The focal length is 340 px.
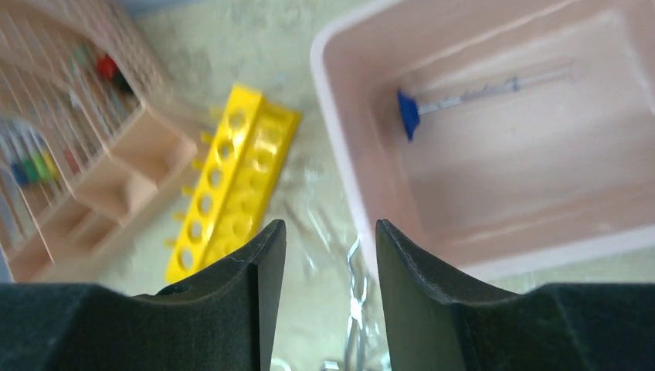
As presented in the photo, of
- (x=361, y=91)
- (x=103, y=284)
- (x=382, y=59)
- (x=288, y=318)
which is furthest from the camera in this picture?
(x=103, y=284)

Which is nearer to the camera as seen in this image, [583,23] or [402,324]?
[402,324]

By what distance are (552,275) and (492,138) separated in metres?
0.146

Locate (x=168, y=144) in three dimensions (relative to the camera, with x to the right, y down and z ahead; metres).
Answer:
(-0.234, -0.067, 0.474)

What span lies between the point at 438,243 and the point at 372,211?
0.141 meters

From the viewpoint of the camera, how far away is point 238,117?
351mm

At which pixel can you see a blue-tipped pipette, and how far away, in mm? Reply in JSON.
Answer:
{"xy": [463, 97], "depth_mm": 354}

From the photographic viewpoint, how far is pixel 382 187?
313mm

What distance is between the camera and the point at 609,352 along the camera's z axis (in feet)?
0.099

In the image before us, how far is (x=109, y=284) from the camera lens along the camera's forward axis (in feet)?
1.714

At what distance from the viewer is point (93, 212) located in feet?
1.615

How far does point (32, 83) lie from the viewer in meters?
0.485

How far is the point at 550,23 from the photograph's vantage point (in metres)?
0.323

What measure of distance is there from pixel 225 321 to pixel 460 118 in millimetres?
344

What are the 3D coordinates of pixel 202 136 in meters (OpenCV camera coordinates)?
(-0.176, -0.074, 0.450)

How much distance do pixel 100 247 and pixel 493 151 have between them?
0.528 metres

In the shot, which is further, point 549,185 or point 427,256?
point 549,185

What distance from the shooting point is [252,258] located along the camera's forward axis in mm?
97

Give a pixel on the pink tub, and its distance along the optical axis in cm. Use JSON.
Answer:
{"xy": [340, 139], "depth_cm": 25.0}
